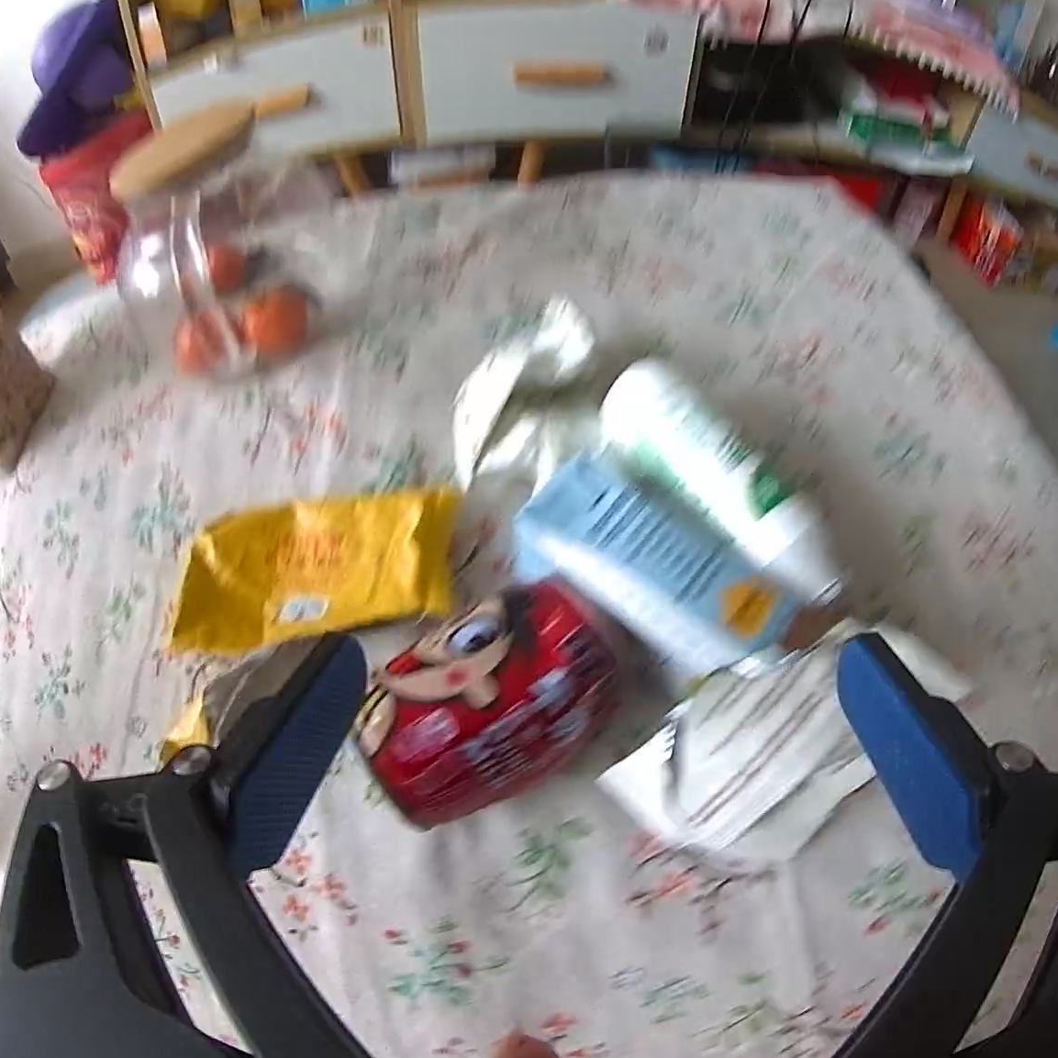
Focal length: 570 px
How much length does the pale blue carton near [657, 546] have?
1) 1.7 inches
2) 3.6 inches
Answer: 2) 3.6 inches
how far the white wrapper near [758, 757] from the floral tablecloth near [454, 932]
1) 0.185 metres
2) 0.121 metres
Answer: 2) 0.121 metres
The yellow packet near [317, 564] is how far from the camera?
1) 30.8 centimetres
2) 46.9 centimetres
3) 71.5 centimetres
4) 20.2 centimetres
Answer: 4) 20.2 centimetres
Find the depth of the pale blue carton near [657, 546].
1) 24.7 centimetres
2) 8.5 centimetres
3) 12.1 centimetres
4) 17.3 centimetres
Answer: 4) 17.3 centimetres
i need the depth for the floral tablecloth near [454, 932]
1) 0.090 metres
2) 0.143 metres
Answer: 2) 0.143 metres
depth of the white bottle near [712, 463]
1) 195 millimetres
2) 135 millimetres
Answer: 1) 195 millimetres
